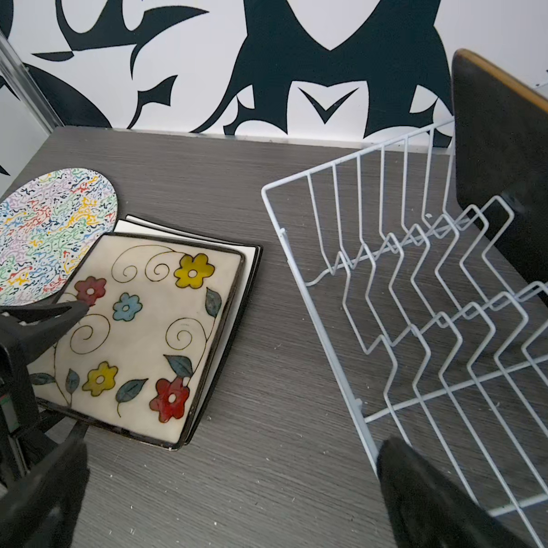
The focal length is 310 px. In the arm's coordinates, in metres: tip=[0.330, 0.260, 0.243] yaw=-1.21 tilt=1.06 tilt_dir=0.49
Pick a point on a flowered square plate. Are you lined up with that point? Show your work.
Flowered square plate: pixel (122, 373)
Where the gripper would land if lowered straight down: (288, 477)
Gap right in the picture ≈ -0.161 m
Gap up in the picture ≈ 0.090 m
Picture right, in the arm's axes = (cos(yaw), sin(yaw)) = (cos(-1.21), sin(-1.21)) = (0.353, -0.936)
Picture up, in the arm's axes = (-sin(yaw), cos(yaw)) = (0.936, 0.353)
Move = gap right * picture right + gap up * picture up = -0.161 * (0.353, -0.936) + 0.090 * (0.936, 0.353) = (0.027, 0.182) m
New position = tip + move = (0.330, 0.260) + (0.027, 0.182) = (0.357, 0.442) m
Length of the move = sqrt(0.027^2 + 0.182^2) = 0.184 m
Lined up (within 0.02 m)? 0.184 >= 0.02, so no
